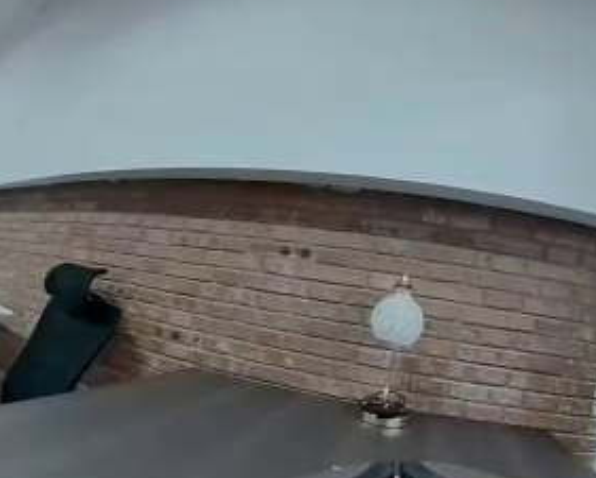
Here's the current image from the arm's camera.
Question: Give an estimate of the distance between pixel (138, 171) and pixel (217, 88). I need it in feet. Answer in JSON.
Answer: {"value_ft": 1.4}

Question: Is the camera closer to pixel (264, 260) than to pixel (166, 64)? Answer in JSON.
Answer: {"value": true}

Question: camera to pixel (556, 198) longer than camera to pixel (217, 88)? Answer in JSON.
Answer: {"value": false}

